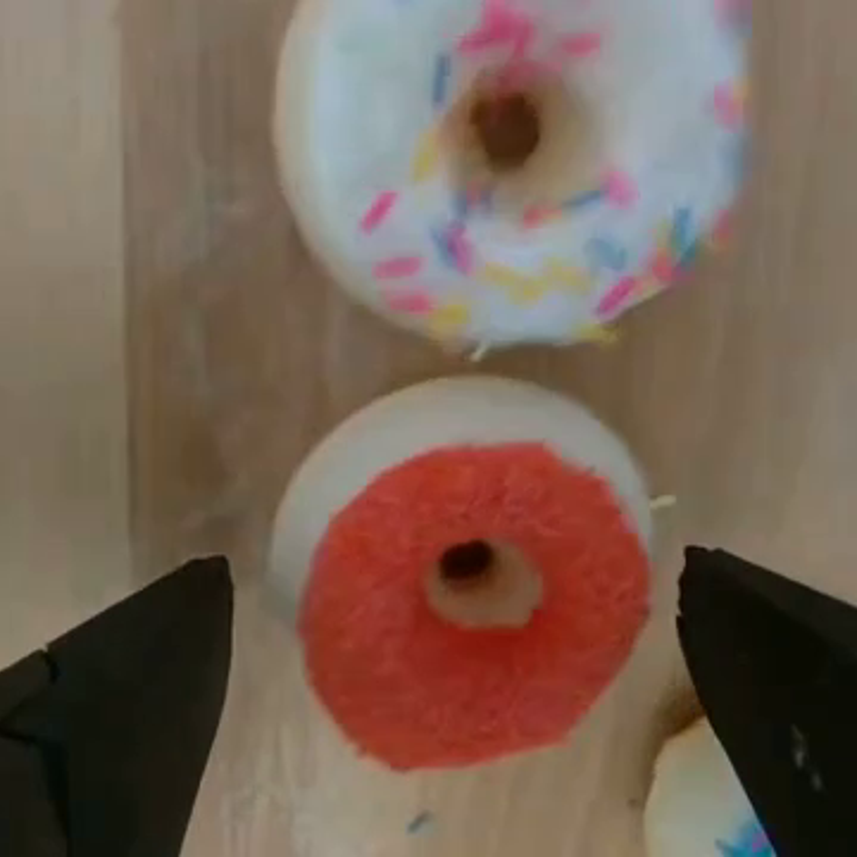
Q1. Taking horizontal pixel position as a number rising toward the right, does the light blue donut at pixel (710,798) score lower than the whitish-pink donut at pixel (510,163)?
A1. no

Q2. If the light blue donut at pixel (710,798) were turned to face the red donut at pixel (477,603), would it be facing to the right or left in the photo?
A2. left

Q3. If the photo were read like a map with north at the top, which of the red donut at pixel (477,603) or the whitish-pink donut at pixel (510,163) would be further south?
A3. the red donut

Q4. Trimming the image from the top edge downward, which of the whitish-pink donut at pixel (510,163) or the red donut at pixel (477,603) stays visible longer?
A4. the red donut

